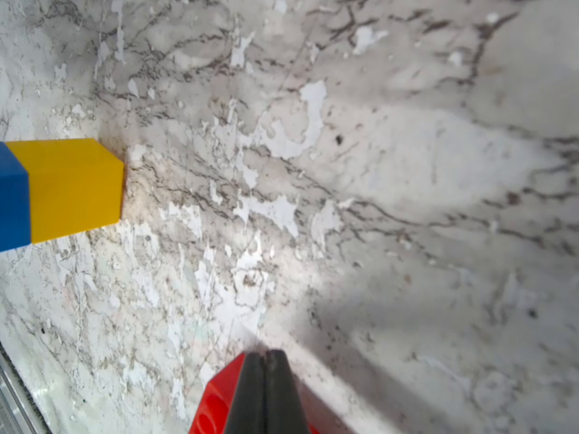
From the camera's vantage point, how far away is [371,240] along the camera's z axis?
0.307 ft

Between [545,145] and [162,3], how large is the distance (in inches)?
5.21

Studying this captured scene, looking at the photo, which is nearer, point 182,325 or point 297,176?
point 297,176

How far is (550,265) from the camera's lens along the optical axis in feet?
0.25

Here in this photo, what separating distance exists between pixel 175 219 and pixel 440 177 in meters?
0.10

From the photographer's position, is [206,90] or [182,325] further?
[182,325]

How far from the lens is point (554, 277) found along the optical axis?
0.08m

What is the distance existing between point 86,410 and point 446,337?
0.787 ft

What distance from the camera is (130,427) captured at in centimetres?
18.4

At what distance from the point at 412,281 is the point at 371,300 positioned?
13 millimetres

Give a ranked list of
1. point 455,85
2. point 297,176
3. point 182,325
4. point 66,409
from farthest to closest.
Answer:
point 66,409 > point 182,325 > point 297,176 > point 455,85

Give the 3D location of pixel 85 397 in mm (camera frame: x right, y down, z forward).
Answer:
(-142, 115, 212)

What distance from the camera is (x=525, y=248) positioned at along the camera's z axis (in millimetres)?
77

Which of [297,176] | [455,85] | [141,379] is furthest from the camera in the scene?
[141,379]

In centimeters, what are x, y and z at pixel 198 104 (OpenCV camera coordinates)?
(-3.6, -4.1, 11.7)

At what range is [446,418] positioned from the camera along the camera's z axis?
92 mm

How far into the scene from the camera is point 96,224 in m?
0.14

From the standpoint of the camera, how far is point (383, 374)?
0.10 metres

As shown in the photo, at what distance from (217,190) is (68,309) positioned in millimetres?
165

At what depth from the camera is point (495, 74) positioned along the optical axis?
0.240 ft

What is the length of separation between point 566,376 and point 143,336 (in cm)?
16.2

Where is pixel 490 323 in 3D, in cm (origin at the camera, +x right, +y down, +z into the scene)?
(4.7, 2.3, 8.3)

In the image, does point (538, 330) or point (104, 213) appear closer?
point (538, 330)
